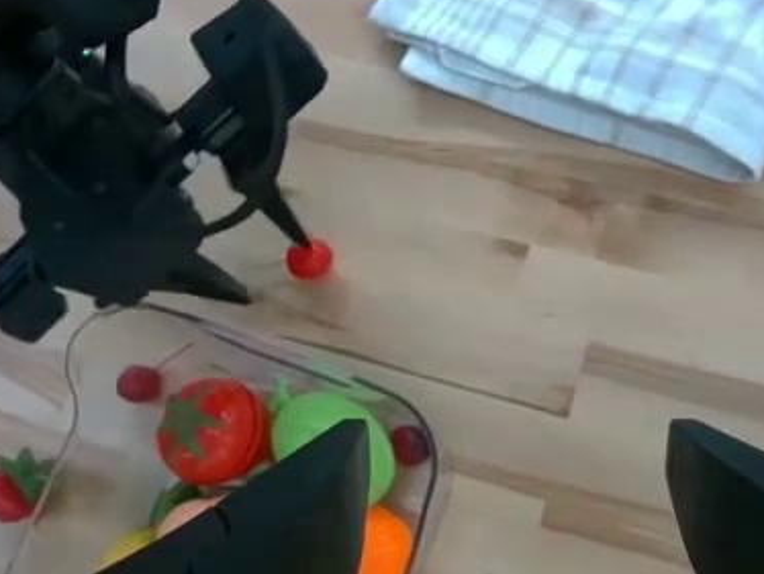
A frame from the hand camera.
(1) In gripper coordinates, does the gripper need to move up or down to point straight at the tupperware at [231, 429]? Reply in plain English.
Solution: Move down.
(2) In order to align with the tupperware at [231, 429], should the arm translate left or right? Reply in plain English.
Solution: Should be left.
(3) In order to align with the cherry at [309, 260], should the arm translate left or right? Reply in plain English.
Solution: Should be left.
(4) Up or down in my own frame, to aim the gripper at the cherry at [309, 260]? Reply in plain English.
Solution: You'd move down.
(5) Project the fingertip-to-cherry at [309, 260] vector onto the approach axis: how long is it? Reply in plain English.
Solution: About 10.3 inches.
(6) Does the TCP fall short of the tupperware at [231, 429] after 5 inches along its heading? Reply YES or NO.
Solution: YES
